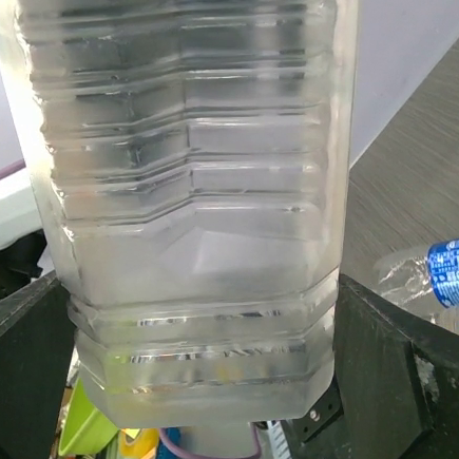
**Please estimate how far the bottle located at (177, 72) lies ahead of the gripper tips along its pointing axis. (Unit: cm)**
around 0.8 centimeters

